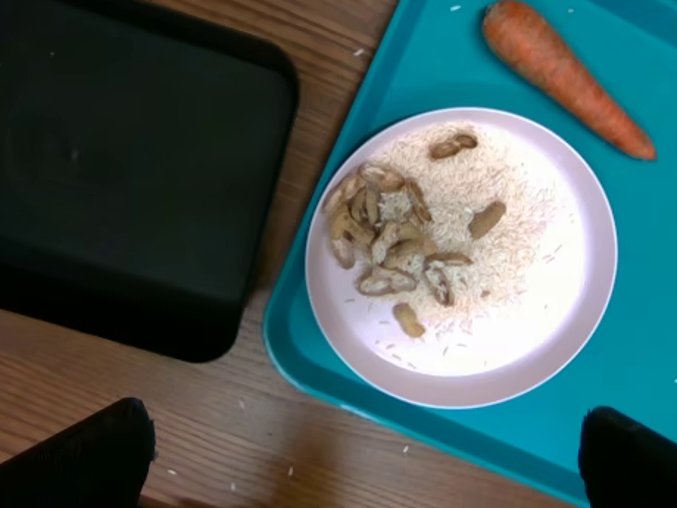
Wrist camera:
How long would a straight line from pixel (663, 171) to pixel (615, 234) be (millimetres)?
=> about 56 millimeters
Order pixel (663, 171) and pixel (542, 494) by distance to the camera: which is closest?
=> pixel (663, 171)
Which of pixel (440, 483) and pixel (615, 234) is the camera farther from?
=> pixel (440, 483)
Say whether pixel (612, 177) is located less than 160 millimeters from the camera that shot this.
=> no
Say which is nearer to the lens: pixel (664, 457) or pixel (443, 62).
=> pixel (664, 457)
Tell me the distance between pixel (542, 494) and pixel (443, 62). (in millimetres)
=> about 307 millimeters
